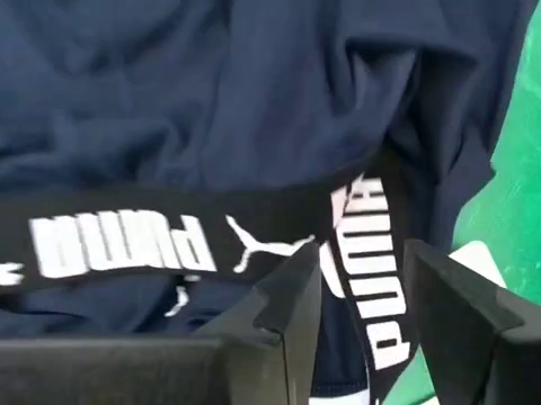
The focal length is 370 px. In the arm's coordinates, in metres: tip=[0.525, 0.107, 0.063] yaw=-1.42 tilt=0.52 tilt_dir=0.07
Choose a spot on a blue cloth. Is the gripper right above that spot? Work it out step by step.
Blue cloth: at (195, 95)
Where the gripper would land: (342, 264)
Gap right in the image ≈ -0.068 m
Gap up in the image ≈ 0.078 m
Image right, in the arm's axes = (cos(yaw), sin(yaw)) = (cos(-1.42), sin(-1.42)) = (0.150, -0.989)
Image up, in the arm's axes = (-sin(yaw), cos(yaw)) = (0.989, 0.150)
Move = gap right × image right + gap up × image up = -0.068 × (0.150, -0.989) + 0.078 × (0.989, 0.150) = (0.067, 0.079) m
Goal = tip + move = (0.525, 0.107) + (0.067, 0.079) = (0.592, 0.186) m
Length of the move = √(0.067² + 0.079²) = 0.104 m
Lined up (within 0.02 m)? 0.104 ≥ 0.02, so no
